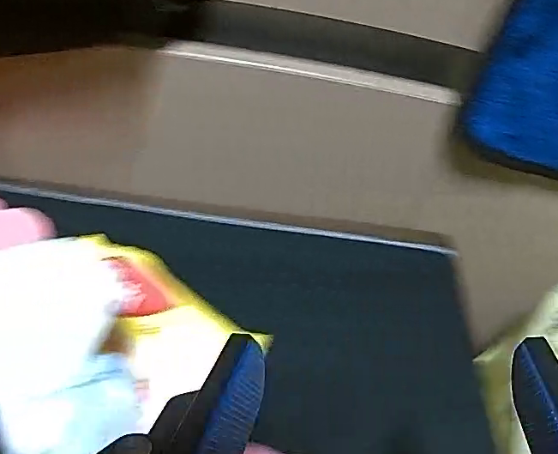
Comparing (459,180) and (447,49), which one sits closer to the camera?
(447,49)

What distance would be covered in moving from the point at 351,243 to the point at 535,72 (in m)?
0.14

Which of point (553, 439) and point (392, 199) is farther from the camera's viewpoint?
point (392, 199)

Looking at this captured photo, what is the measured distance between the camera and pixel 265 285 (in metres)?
0.27

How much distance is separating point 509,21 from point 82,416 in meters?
0.24

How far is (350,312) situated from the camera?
268 mm

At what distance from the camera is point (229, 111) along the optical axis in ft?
0.88

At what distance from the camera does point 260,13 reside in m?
0.24

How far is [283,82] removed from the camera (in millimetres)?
257

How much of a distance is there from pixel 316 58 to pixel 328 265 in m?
0.11

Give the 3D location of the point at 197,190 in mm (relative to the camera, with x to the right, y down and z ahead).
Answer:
(-47, -21, 304)

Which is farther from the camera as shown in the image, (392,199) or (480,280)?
(480,280)

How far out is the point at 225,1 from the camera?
23.1cm

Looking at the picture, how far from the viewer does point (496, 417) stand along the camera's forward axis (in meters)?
0.24

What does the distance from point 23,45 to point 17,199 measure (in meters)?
0.10

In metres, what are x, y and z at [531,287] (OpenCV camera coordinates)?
(0.182, 0.046, 0.352)

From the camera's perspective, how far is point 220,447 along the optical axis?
91mm
